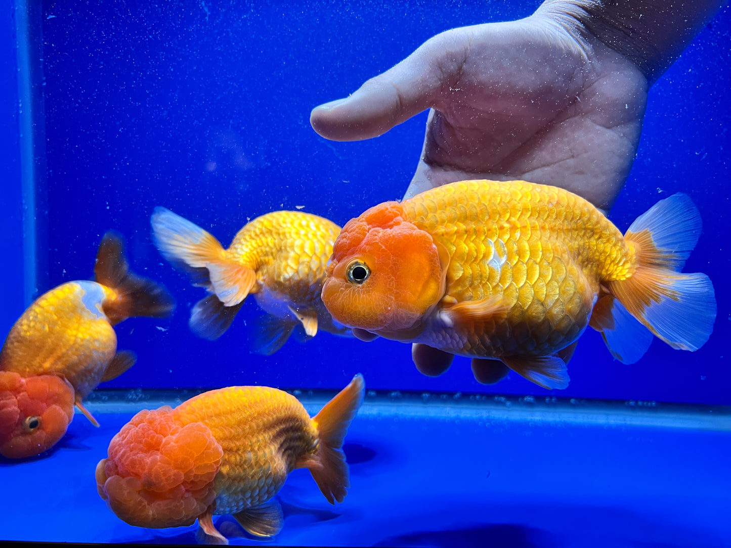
Query: Report the depth value at the yellow ranchu goldfish @ (x=518, y=277).
Result: 8.9 inches
Query: the spot at pixel (x=366, y=129) vs the spot at pixel (x=566, y=230), which is further away
Result: the spot at pixel (x=366, y=129)
Query: Find the distance between the spot at pixel (x=654, y=243) and the camera.
Result: 10.7 inches
Query: From this vantage point, how far off is the spot at pixel (x=691, y=319)?
Result: 10.5 inches
